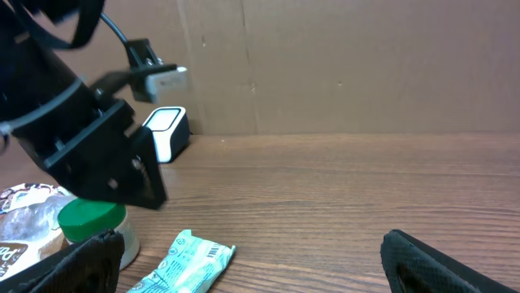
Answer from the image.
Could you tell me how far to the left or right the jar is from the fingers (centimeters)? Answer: left: 18.8
